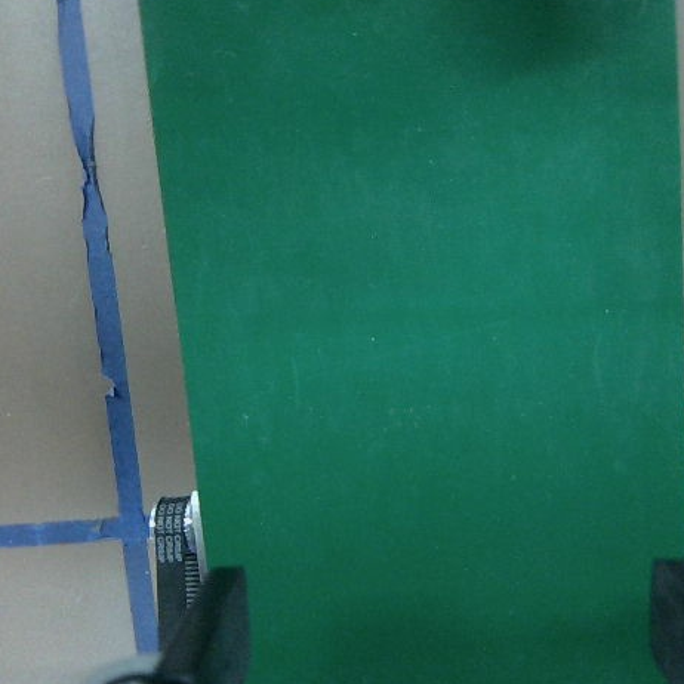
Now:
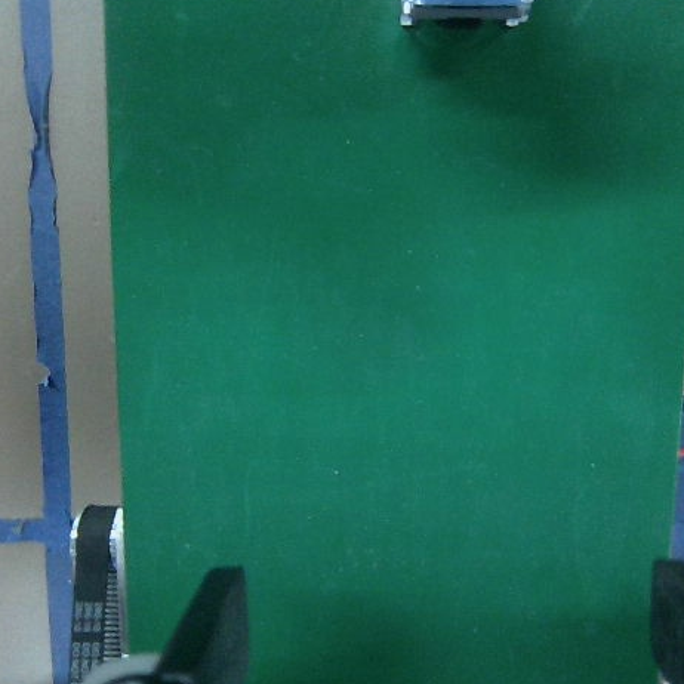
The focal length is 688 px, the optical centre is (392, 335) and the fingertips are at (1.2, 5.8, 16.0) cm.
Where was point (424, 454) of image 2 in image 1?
[450, 431]
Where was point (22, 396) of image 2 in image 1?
[92, 408]
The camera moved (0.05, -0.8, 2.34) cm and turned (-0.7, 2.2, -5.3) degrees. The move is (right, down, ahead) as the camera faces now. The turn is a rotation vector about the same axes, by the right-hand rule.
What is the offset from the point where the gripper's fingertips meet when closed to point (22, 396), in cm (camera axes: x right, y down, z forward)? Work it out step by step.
Same point in image 1: (92, 408)
Lens distortion: small
Without the rotation = (92, 408) rotated by (0.7, -2.2, 5.3) degrees = (55, 371)
Shift in x = 55 - 22 = 33 px
Pixels from centre = 55 - 392 = -337 px
Depth = (focal length · move right - pixels from centre · move ahead) / shift = (688 · 0.05 - (-337) · 2.34) / 33 = (34.4 - (-788.58)) / 33 = 822.98 / 33 = 24.9 cm
Right of the camera = (x - centre x) · depth / focal length = (22 - 392) · 24.9 / 688 = -13.4 cm
Down from the camera = (y - centre y) · depth / focal length = (396 - 335) · 24.9 / 688 = 2.2 cm
Offset = (right, down, depth) - fingertips = (-13.4, 2.2, 24.9) - (1.2, 5.8, 16.0) = (-14.6, -3.6, 8.9) cm
Between the fingers? no
